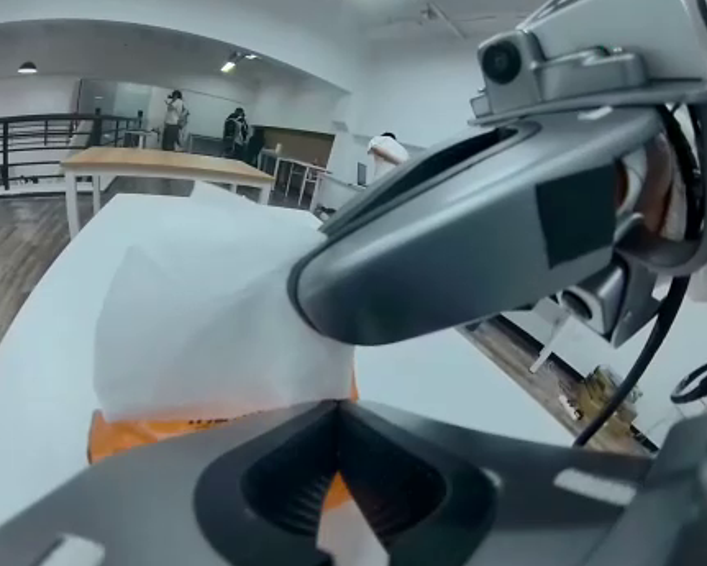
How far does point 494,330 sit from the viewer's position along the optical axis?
2.19 m

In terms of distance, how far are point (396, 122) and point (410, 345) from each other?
338.2cm

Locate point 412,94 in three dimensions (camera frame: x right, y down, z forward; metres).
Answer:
(0.765, -2.347, 2.639)

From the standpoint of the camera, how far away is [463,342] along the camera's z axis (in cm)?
37.1

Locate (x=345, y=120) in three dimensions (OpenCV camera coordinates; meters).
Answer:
(-0.095, -2.443, 3.341)

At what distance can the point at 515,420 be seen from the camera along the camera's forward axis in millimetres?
245

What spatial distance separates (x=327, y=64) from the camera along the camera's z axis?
275.7 centimetres

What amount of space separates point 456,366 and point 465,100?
3014 millimetres

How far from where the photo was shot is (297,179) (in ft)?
14.39

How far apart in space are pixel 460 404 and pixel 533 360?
2.30 metres

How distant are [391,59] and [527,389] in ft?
13.41

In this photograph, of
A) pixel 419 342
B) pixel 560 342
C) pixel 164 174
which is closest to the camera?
pixel 419 342

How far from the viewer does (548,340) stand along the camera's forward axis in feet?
6.65

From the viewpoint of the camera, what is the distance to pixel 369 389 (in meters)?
0.24

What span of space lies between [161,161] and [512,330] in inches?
123.47

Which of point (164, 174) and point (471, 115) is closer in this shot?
point (164, 174)

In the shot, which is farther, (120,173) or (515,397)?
(120,173)

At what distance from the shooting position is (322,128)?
3.88m

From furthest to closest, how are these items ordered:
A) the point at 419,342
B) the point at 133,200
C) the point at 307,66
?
the point at 307,66
the point at 133,200
the point at 419,342

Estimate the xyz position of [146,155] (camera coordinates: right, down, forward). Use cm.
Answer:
(-117.7, -75.2, 106.4)

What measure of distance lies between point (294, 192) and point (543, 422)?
484.8 cm

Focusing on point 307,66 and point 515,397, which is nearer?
point 515,397

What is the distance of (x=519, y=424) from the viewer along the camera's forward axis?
241mm
